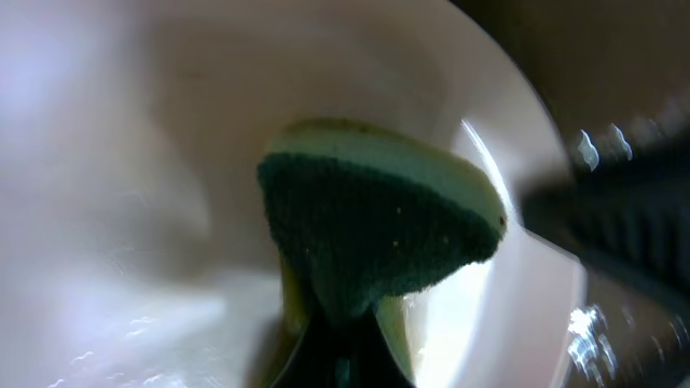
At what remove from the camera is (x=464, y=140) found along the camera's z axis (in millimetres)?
110

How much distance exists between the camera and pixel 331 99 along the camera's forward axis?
0.096 metres

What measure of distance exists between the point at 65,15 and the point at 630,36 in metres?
0.172

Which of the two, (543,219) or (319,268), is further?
(543,219)

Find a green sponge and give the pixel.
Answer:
[377, 217]

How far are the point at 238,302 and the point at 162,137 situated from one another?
0.171ft

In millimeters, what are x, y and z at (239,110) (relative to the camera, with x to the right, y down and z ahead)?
(-27, -22, 90)

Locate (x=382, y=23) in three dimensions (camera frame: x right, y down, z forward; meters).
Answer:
(0.010, -0.047, 0.096)

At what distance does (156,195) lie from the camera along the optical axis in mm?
87

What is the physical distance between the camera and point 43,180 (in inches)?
3.08

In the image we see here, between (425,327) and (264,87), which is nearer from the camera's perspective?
(264,87)

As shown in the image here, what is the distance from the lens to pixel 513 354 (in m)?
0.123

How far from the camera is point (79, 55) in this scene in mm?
75

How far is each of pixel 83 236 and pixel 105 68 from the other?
0.040 metres

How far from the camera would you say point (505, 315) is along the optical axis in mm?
122

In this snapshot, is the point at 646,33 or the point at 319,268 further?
the point at 646,33

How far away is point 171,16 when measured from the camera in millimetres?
81

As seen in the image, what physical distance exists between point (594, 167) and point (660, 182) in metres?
0.020
